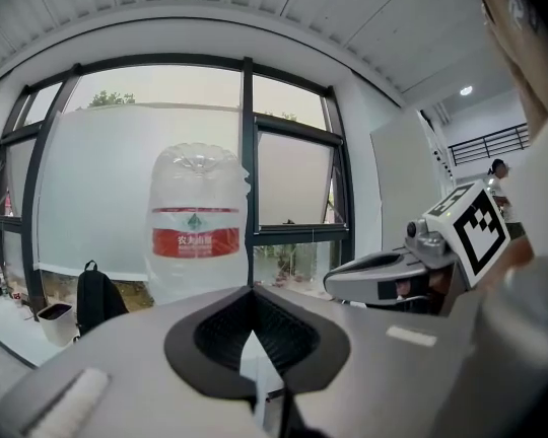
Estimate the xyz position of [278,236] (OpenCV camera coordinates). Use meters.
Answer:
(0.031, 0.117, 1.008)

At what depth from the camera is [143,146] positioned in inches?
28.28

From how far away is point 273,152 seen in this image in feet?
3.689

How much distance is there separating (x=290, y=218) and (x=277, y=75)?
1.373 metres

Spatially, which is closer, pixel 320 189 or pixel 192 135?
pixel 192 135

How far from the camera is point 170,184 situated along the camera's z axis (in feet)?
0.847

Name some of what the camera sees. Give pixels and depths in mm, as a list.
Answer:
- bottle (195, 222): 266 mm

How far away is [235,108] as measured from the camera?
0.980 meters

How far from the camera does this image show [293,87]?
125.9 cm

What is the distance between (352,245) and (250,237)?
90.6 cm

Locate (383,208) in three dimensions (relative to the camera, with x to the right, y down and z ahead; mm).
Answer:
(821, -72, 1048)

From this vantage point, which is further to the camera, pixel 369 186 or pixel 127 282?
pixel 369 186

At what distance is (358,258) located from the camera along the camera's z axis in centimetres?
123.5

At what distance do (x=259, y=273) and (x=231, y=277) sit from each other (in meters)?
0.808

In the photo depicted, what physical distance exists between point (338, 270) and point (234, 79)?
153.6 centimetres

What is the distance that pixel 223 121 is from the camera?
943 mm

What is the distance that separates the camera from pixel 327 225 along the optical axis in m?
1.179

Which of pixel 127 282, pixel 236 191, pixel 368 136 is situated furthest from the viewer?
pixel 368 136
